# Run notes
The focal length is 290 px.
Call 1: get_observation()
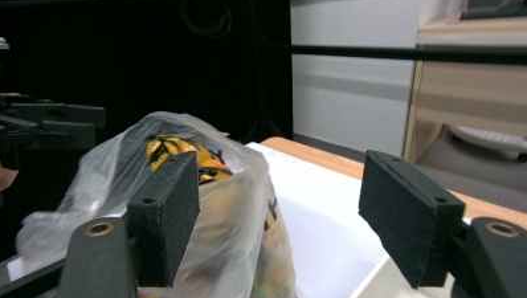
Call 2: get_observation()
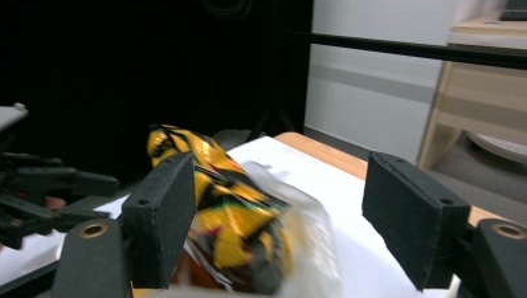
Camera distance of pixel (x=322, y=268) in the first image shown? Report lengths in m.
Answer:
Around 0.363 m.
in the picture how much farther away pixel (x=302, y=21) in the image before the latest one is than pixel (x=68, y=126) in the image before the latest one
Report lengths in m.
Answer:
Around 1.310 m.
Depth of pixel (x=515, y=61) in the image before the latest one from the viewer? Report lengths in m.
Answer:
Around 0.857 m.
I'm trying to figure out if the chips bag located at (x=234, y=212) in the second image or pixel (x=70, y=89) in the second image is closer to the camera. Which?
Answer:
The chips bag located at (x=234, y=212) in the second image.
